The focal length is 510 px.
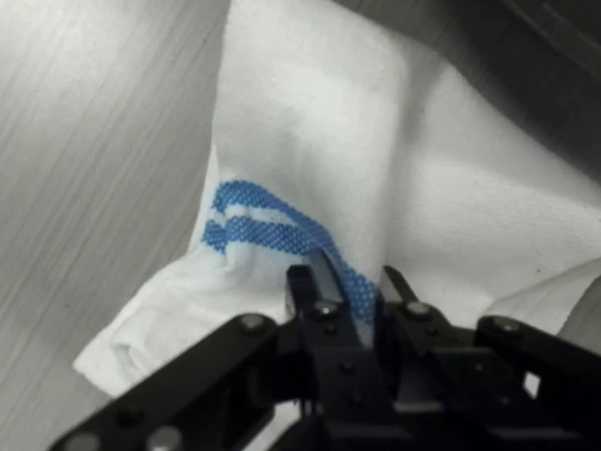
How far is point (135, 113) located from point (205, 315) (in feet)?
0.25

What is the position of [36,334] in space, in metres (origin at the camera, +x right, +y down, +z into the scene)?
(-0.100, 0.042, 0.186)

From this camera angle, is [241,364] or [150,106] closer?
[241,364]

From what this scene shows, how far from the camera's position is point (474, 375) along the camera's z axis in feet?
0.33

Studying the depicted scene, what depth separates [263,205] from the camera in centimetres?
17.1

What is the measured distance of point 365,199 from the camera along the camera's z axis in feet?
0.51

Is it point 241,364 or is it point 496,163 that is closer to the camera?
point 241,364

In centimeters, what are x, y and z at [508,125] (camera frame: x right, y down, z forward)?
(6.7, -3.3, 17.7)

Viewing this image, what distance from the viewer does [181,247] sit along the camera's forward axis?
0.608ft

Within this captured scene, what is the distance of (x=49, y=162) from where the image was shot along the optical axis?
0.18 m

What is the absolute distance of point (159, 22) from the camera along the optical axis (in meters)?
0.17

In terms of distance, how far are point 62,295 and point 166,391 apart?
11.1cm

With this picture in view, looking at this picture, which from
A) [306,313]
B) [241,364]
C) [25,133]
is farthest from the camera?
[25,133]

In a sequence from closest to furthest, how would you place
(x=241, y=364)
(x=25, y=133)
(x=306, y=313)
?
1. (x=241, y=364)
2. (x=306, y=313)
3. (x=25, y=133)

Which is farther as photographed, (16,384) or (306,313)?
(16,384)

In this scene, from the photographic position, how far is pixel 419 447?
0.08 m

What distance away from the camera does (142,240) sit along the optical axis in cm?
18.4

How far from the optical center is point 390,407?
0.296 ft

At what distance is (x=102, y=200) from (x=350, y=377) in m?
0.12

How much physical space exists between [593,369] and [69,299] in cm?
16.3

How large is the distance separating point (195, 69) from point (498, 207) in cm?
11.0

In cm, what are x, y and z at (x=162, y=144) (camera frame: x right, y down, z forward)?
(-4.9, -2.9, 17.9)

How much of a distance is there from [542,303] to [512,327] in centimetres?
7.1
